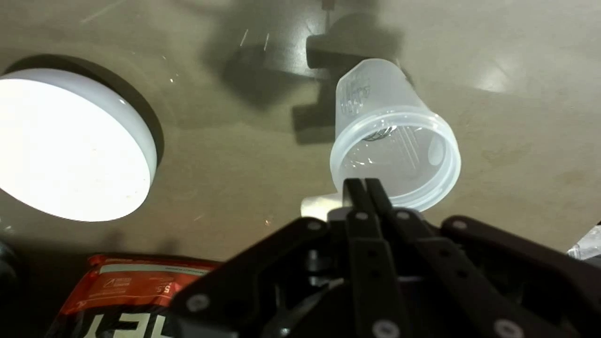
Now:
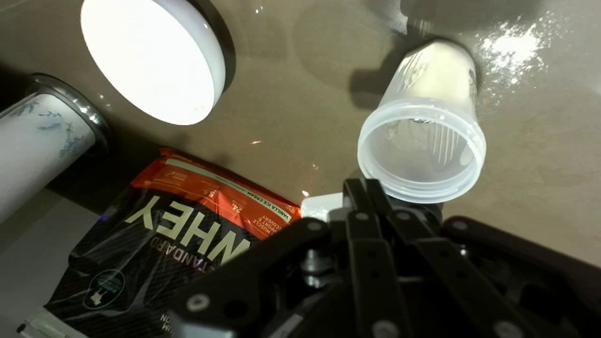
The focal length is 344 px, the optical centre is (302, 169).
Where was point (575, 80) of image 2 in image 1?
[490, 67]
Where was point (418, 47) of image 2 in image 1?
[349, 70]
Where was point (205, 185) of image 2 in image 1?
[156, 281]
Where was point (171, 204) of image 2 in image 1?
[120, 319]
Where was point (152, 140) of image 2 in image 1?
[76, 251]
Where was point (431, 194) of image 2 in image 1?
[413, 204]
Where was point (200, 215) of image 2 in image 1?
[160, 318]
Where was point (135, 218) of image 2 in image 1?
out of view
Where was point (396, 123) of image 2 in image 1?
[360, 142]
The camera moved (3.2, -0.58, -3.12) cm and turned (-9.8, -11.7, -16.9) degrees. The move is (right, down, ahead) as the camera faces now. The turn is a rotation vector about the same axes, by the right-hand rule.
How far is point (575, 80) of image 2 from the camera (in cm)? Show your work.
Same point in image 1: (490, 67)
Lens distortion: small
With the camera's turn undone = (490, 67) rotated by (9.8, 11.7, 16.9) degrees = (648, 63)
Shift in x = 648 - 575 = 73 px
Pixels from centre = 648 - 302 = 346 px
Depth = (focal length * move right - pixels from centre * move ahead) / shift = (344 * 3.2 - 346 * (-3.12)) / 73 = (1100.8 - (-1079.52)) / 73 = 2180.32 / 73 = 29.9 cm
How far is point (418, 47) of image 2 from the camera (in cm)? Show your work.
Same point in image 1: (349, 70)
Lens distortion: small
With the camera's turn undone = (349, 70) rotated by (9.8, 11.7, 16.9) degrees = (469, 26)
Shift in x = 469 - 418 = 51 px
Pixels from centre = 469 - 302 = 167 px
Depth = (focal length * move right - pixels from centre * move ahead) / shift = (344 * 3.2 - 167 * (-3.12)) / 51 = (1100.8 - (-521.04)) / 51 = 1621.84 / 51 = 31.8 cm
